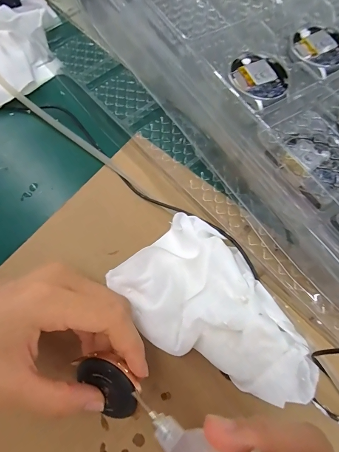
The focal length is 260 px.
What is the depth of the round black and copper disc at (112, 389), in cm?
16.0
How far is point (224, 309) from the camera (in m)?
0.16
